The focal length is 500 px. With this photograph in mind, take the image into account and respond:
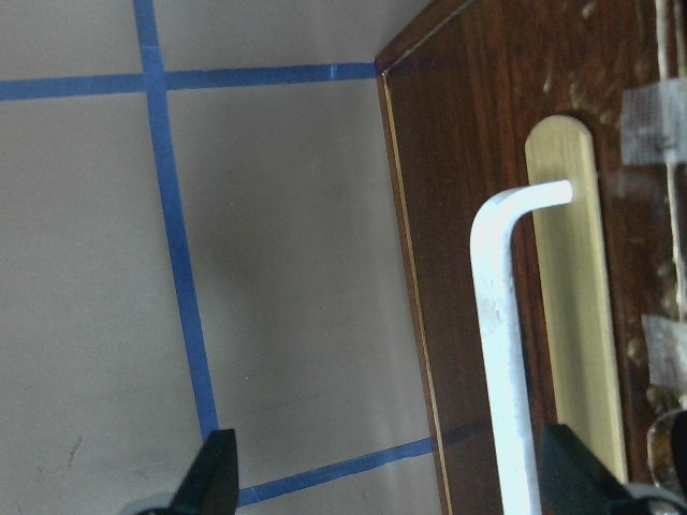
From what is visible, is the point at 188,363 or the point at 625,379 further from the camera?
the point at 188,363

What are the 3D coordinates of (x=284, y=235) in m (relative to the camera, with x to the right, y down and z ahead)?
(-0.038, -0.013, 0.297)

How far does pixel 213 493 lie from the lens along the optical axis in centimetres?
12.0

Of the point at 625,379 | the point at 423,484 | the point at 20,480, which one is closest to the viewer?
the point at 625,379

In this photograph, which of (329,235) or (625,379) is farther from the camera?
(329,235)

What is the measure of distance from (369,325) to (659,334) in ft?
0.608

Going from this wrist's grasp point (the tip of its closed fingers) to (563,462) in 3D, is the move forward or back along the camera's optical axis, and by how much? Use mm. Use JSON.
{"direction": "back", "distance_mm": 31}

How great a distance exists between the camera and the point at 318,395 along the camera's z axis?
30.6 cm

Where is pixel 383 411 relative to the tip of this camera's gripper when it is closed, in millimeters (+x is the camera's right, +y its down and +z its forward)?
(11, 41, 159)

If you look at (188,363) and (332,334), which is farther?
(332,334)

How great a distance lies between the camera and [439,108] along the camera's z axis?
24.7cm

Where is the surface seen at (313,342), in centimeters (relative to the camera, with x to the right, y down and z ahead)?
(-2.1, 5.3, 30.4)

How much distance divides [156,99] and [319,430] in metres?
0.216

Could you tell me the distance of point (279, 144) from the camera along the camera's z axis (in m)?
0.294

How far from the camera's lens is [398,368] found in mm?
321

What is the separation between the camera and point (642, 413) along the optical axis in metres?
0.158

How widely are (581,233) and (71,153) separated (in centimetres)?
25.0

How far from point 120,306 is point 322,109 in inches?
6.37

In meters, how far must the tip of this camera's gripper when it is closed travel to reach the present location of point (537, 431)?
0.080

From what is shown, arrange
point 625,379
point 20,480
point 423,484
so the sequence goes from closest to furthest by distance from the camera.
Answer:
point 625,379
point 20,480
point 423,484

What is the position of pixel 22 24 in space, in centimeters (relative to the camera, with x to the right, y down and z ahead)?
(-16.9, -12.0, 25.5)

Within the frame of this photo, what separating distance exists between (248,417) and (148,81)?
0.200m

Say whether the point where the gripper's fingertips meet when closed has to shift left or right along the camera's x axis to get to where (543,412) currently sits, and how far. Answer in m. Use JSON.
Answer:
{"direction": "right", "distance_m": 0.067}

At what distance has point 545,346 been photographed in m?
0.191

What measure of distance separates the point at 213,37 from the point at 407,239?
0.164m

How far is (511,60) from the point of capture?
191mm

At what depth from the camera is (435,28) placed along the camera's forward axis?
23.9cm
